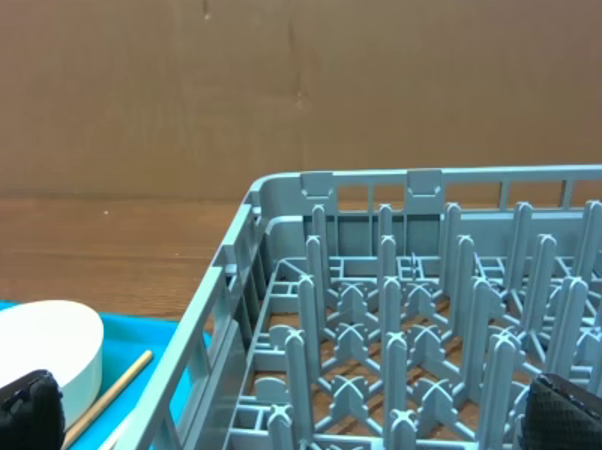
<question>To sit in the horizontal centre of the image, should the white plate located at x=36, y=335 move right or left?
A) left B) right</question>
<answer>B</answer>
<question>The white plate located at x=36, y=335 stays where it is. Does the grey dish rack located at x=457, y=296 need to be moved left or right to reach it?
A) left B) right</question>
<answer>A</answer>
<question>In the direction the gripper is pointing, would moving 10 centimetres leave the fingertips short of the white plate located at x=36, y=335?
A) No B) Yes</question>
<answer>B</answer>
